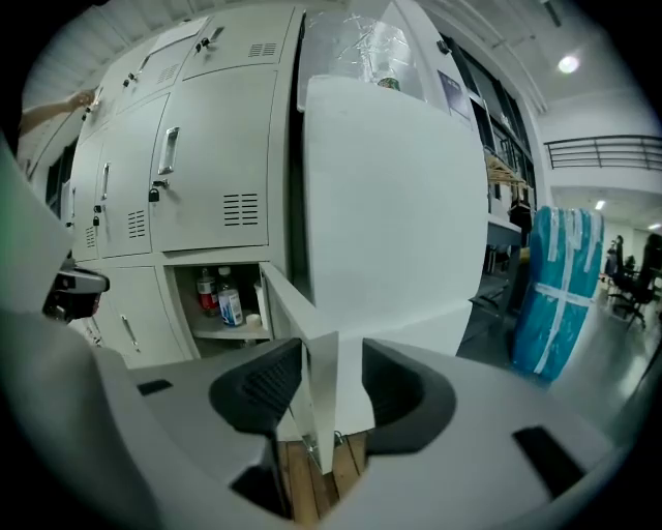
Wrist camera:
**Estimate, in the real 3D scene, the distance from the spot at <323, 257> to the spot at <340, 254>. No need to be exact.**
0.03 m.

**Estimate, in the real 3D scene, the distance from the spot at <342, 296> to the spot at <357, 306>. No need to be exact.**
0.04 m.

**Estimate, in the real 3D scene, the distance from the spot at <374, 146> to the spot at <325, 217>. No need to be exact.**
0.16 m.

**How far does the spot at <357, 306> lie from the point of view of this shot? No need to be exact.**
0.28 m.

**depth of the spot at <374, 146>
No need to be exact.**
0.23 m.

